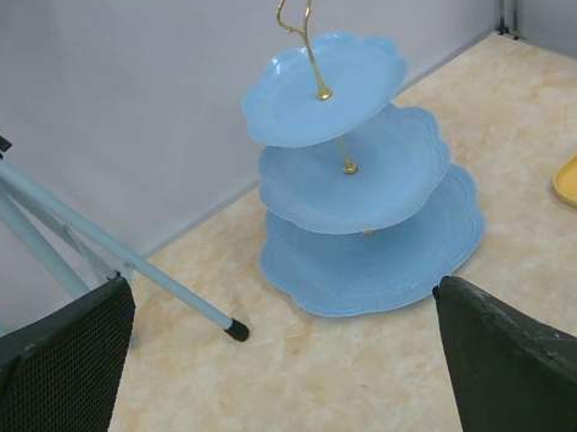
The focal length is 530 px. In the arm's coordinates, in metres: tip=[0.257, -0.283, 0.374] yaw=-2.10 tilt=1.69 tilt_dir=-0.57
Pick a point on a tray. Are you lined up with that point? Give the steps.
Tray: at (331, 202)
Spot straight below the gripper: below the picture
Gap right in the picture ≈ -0.023 m
Gap up in the picture ≈ 0.309 m
Picture right, in the arm's axes = (cos(yaw), sin(yaw)) = (cos(-2.10), sin(-2.10)) = (-0.505, -0.863)
Picture up, in the arm's axes = (-sin(yaw), cos(yaw)) = (0.863, -0.505)
Move = gap right × picture right + gap up × picture up = -0.023 × (-0.505, -0.863) + 0.309 × (0.863, -0.505) = (0.278, -0.136) m
New position = tip + move = (0.257, -0.283) + (0.278, -0.136) = (0.535, -0.419) m
Length of the move = √(0.278² + (-0.136)²) = 0.309 m
Lined up (within 0.02 m)? 0.309 ≥ 0.02, so no
